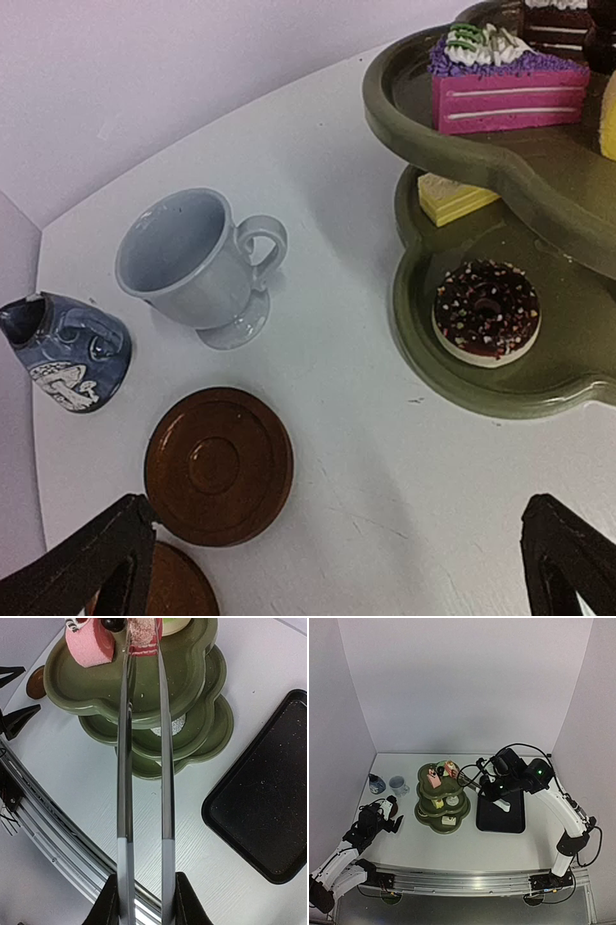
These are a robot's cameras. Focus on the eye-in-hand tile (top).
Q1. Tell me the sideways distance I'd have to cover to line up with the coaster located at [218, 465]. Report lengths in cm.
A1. 8.0 cm left.

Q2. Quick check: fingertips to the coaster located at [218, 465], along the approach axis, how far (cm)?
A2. 13.4 cm.

